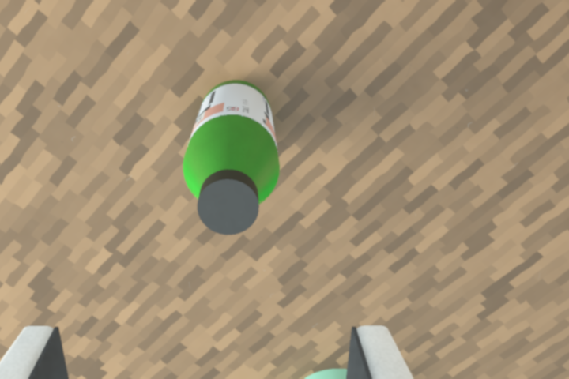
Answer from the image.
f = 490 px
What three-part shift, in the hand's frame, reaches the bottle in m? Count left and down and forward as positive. -0.005, -0.007, 0.135
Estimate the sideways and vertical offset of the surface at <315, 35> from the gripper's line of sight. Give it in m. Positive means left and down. -0.065, -0.051
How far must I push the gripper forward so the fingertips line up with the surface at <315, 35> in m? 0.275
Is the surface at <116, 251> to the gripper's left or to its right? left
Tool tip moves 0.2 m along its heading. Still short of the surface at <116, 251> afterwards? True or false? true
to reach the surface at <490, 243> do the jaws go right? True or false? true
